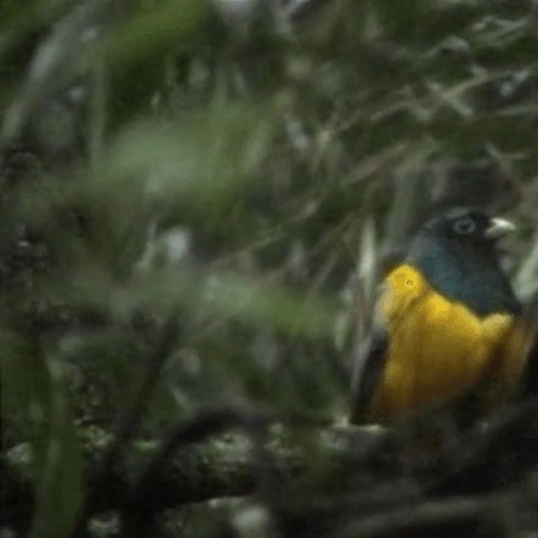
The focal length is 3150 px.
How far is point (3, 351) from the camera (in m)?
1.201
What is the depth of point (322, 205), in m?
1.458
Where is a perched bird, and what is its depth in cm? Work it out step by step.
Location: (442, 326)
Opposite edges: (398, 420), (486, 216)
Apparent size = √((486 − 398)² + (420 − 216)²) = 222 px
Actual size ≈ 13.0 cm
Depth = focal length × actual size / apparent size = 3150 × 13.0 / 222 = 184.5 cm
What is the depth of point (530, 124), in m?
1.509
